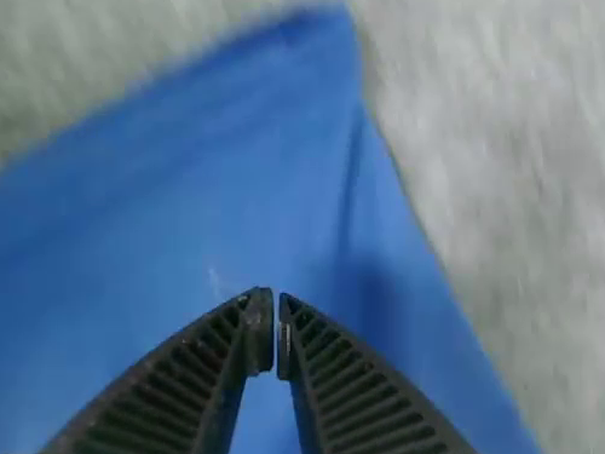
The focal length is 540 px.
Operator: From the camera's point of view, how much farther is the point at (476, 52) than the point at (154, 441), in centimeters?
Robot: Along the optical axis, the point at (476, 52) is offset behind the point at (154, 441) by 8.7 cm.
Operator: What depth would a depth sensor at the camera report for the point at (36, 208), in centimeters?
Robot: From the viewpoint of this photo, the point at (36, 208) is 16.1 cm away.
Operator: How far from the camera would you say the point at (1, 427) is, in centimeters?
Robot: The distance from the camera to the point at (1, 427) is 17.0 cm.
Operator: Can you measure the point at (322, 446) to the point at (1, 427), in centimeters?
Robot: The straight-line distance between the point at (322, 446) and the point at (1, 427) is 13.0 cm.
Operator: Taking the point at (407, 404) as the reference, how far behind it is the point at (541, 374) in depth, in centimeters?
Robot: Measured from the camera, the point at (541, 374) sits behind the point at (407, 404) by 10.1 cm.
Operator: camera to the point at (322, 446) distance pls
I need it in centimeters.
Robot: The depth of the point at (322, 446) is 8.5 cm.
